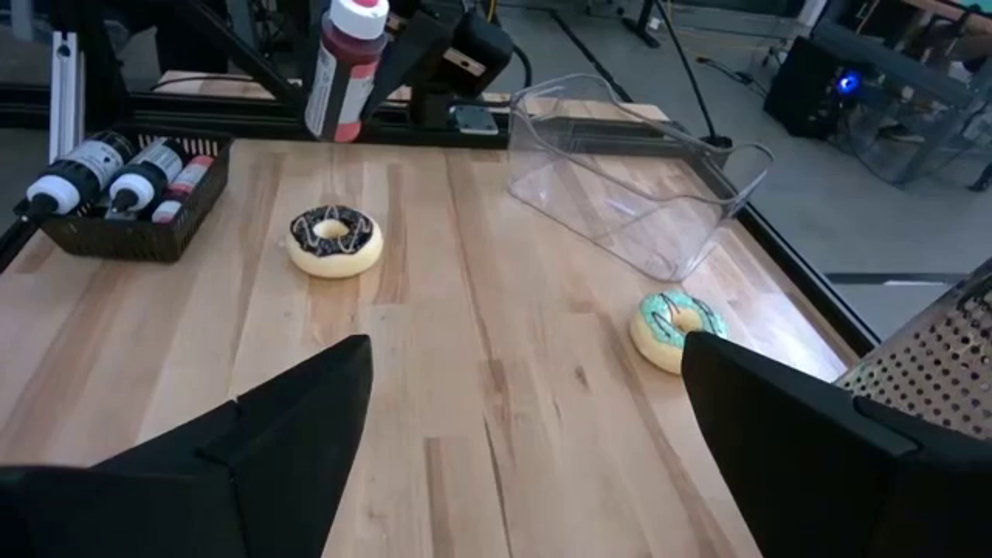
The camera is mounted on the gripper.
Prompt: For a loop over y counting up from 0 in top-left-origin pixel coordinates, which is reached first, the bottle located at (346, 28) or the white cap located at (50, 185)?
Response: The bottle

Prompt: Which side of the bottle located at (346, 28) is the white cap located at (50, 185) not on, left or right?
Response: Right

Prompt: If you rotated the image a half turn, which side of the white cap located at (50, 185) would the bottle located at (346, 28) be on, right or left?
Response: Left

